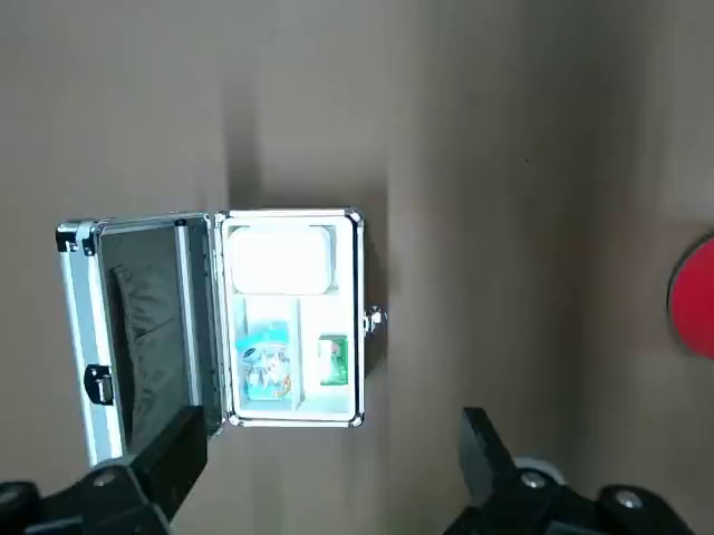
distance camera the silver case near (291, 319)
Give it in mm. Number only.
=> 519
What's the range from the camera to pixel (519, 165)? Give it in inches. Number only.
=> 22.2
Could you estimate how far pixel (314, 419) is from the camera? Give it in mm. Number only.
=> 510
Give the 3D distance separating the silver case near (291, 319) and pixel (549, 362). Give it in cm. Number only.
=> 36.9
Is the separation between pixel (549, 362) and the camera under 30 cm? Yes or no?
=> No.
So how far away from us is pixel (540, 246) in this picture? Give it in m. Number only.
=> 0.581
